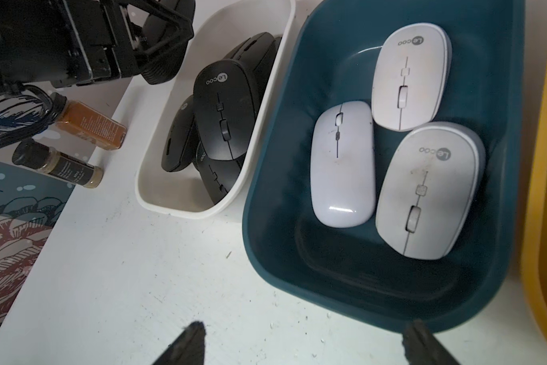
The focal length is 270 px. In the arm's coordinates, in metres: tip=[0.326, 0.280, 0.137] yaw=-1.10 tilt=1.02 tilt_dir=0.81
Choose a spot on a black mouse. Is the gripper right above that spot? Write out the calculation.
Black mouse: at (220, 173)
Going straight down, the gripper lands at: (387, 332)
Offset right in the picture ≈ -0.129 m
Offset up in the picture ≈ 0.125 m
Picture right, in the arm's axes = (cos(yaw), sin(yaw)) = (cos(-1.10), sin(-1.10)) = (0.454, -0.891)
Picture up, in the arm's axes = (-sin(yaw), cos(yaw)) = (0.891, 0.454)
Move = offset right × picture right + offset up × picture up = -0.129 × (0.454, -0.891) + 0.125 × (0.891, 0.454) = (0.053, 0.172) m
Target = tip + move = (0.326, 0.280) + (0.053, 0.172) = (0.379, 0.452) m
Distance to move = √(0.053² + 0.172²) = 0.180 m
Lined up (within 0.02 m)? 0.180 ≥ 0.02, so no
